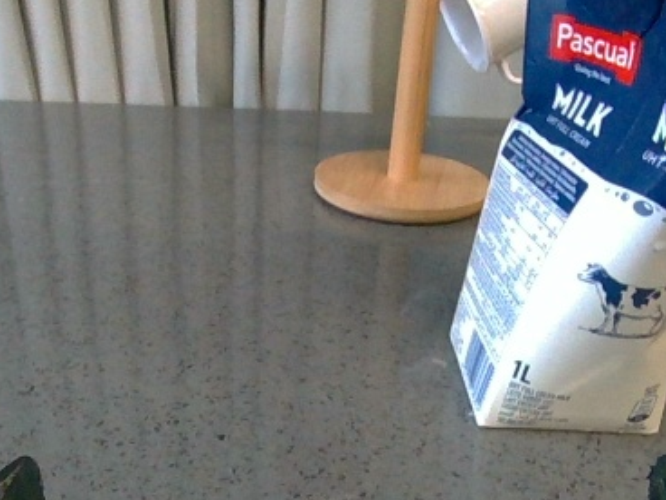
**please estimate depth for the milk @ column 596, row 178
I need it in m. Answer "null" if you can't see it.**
0.252 m.

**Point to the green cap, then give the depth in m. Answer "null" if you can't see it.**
null

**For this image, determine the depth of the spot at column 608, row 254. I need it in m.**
0.245 m.

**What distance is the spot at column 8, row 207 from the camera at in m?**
0.468 m.

